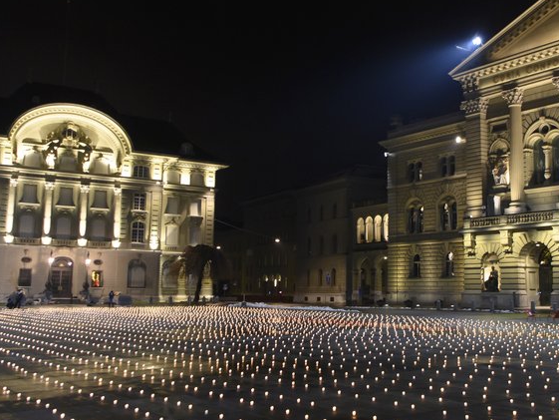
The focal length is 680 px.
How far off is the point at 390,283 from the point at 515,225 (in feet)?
57.4

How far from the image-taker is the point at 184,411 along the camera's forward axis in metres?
10.4

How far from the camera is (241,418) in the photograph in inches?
389

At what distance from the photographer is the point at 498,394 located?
11.6 m

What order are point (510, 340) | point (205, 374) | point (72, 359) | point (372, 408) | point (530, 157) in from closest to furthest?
1. point (372, 408)
2. point (205, 374)
3. point (72, 359)
4. point (510, 340)
5. point (530, 157)

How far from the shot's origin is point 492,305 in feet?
156

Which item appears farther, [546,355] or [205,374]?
[546,355]

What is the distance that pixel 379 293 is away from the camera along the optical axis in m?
67.7

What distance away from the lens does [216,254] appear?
67203 millimetres

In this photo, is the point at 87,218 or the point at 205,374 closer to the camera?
the point at 205,374

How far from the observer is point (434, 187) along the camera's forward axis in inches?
2284

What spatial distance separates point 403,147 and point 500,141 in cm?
1250

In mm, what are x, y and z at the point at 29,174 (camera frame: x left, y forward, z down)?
(24311, 68936, -3522)

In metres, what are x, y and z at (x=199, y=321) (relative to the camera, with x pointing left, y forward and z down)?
(3.93, 34.54, 5.57)

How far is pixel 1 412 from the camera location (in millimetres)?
10540

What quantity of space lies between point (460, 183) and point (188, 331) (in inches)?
1370

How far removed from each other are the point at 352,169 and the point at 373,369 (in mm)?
61426

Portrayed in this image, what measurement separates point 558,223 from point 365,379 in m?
34.3

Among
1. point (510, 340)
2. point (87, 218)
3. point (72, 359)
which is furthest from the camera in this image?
point (87, 218)

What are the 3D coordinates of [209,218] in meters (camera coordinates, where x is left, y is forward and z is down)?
(7.65, 76.65, 0.99)

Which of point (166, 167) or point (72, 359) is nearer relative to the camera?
point (72, 359)

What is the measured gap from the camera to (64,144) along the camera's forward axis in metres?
70.0

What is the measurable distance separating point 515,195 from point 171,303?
36.6 m
